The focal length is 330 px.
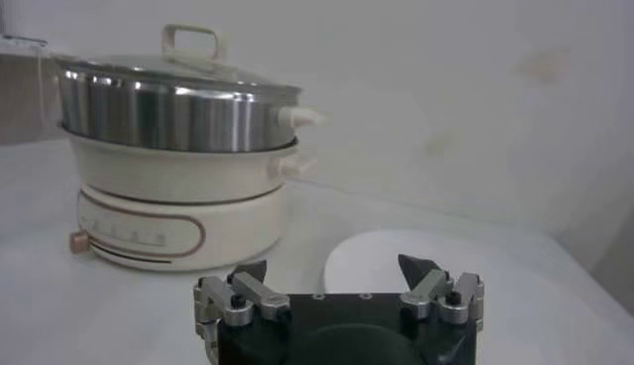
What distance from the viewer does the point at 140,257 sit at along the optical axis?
354 millimetres

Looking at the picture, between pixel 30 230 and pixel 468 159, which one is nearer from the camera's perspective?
pixel 30 230

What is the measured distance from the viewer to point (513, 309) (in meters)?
0.390

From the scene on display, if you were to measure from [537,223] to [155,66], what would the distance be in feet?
2.373

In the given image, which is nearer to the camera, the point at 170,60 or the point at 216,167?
the point at 216,167

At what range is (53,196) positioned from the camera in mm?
535

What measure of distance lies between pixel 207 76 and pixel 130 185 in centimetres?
13.6

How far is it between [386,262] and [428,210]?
28.3 cm

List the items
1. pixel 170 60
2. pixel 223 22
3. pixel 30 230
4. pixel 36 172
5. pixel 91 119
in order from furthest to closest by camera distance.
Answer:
pixel 223 22 → pixel 36 172 → pixel 30 230 → pixel 170 60 → pixel 91 119

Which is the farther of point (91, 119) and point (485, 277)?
point (485, 277)

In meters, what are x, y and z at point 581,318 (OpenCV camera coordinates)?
(0.292, 0.145, 0.359)

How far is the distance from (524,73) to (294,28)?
463mm

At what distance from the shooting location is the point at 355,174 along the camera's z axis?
741mm

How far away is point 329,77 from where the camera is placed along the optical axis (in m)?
0.701

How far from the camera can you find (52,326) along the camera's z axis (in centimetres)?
29.4

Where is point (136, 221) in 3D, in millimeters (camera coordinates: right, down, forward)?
(-192, 35, 340)

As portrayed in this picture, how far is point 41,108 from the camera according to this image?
0.919 meters

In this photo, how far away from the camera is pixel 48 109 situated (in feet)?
3.000

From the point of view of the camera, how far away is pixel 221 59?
1.413 ft

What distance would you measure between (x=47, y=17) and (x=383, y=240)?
1.026m

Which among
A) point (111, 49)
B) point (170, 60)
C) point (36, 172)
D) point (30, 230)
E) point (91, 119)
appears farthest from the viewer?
point (111, 49)

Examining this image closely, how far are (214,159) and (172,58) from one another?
15.8 centimetres

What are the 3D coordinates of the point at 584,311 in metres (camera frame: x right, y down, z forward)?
(0.303, 0.140, 0.368)
